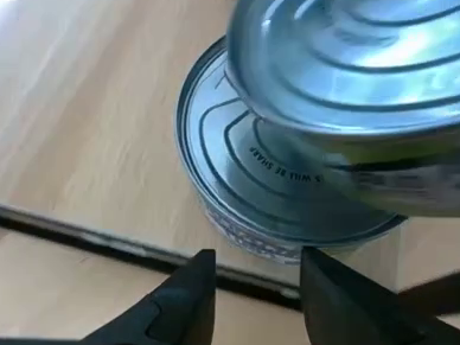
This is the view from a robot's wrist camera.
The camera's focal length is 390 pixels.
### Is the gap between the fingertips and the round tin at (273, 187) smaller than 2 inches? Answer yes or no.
yes

